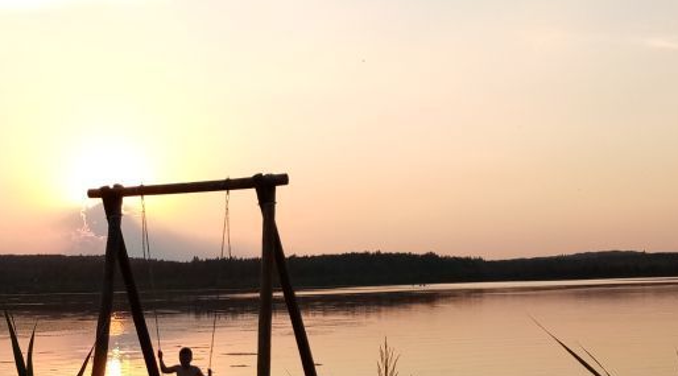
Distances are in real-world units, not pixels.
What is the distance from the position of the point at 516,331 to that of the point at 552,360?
880 cm

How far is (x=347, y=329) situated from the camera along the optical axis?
34.5 meters

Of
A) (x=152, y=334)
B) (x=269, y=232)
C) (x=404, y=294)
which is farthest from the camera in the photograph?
(x=404, y=294)

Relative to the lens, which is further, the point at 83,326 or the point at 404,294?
the point at 404,294

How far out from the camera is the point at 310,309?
49.2m

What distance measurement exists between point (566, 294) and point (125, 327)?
28307 mm

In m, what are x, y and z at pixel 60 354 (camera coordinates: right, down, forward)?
(-7.12, 4.25, 27.41)

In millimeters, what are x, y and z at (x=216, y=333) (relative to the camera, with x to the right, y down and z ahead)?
(-3867, 4611, 34569)

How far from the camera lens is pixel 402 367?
22.6 metres

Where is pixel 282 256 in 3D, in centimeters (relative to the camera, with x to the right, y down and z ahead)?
(-77, 94, 1502)

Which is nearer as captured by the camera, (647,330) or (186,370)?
(186,370)

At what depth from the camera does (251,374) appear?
22.2 meters

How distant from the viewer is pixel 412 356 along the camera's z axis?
24.8 metres

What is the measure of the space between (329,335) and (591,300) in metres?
24.1

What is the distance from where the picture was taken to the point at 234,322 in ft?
130

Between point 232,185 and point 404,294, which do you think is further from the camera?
point 404,294

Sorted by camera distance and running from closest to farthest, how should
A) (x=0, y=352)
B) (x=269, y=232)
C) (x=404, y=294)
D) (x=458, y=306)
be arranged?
(x=269, y=232), (x=0, y=352), (x=458, y=306), (x=404, y=294)

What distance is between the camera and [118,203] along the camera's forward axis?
599 inches

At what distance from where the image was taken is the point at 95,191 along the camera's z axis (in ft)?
50.0

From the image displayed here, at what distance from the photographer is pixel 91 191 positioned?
1529cm

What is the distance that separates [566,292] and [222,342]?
39.2 meters

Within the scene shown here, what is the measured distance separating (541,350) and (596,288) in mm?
47775

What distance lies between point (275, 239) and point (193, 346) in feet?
50.9
